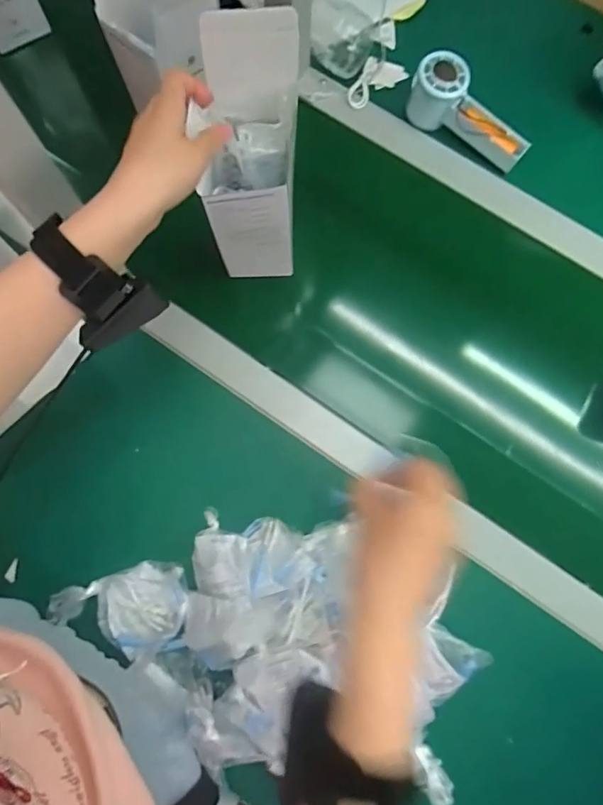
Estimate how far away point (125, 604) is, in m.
0.46
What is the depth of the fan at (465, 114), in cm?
57.5
